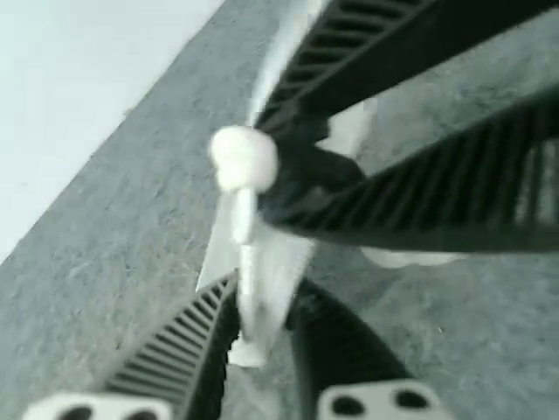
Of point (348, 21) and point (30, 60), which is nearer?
point (348, 21)

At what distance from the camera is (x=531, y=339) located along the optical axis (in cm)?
19.2

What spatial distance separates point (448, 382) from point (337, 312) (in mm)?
131

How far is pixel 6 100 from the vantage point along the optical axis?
37.3 cm

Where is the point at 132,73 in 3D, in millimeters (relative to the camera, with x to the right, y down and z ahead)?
(-162, -155, 438)

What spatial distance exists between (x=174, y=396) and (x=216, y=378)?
19mm

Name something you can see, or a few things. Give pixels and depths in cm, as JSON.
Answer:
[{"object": "bead", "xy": [243, 157], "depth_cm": 8.3}]

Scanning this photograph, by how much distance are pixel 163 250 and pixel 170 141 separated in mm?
116

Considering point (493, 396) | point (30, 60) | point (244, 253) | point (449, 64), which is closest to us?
point (244, 253)

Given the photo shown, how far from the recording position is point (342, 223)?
73mm

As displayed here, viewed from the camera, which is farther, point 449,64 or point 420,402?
point 449,64

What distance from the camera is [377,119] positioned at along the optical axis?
0.28m

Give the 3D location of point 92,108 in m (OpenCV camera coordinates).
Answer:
(-0.203, -0.115, 0.432)

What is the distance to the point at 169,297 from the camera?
304 millimetres

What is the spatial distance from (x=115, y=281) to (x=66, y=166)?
0.18 m

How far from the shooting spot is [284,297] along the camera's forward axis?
0.11 m

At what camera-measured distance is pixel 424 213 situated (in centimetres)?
6.0

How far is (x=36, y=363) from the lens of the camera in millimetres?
338
